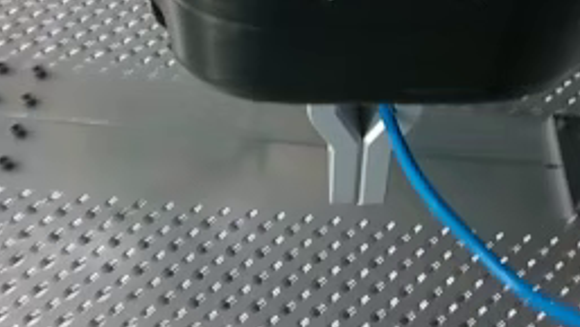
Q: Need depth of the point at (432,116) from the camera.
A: Around 22.0 inches.
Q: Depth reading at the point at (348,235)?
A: Around 19.4 inches.
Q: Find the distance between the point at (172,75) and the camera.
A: Around 22.2 inches.
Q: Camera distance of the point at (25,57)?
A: Around 22.2 inches.
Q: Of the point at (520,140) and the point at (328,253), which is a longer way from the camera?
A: The point at (520,140).
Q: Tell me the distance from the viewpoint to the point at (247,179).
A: Around 20.1 inches.
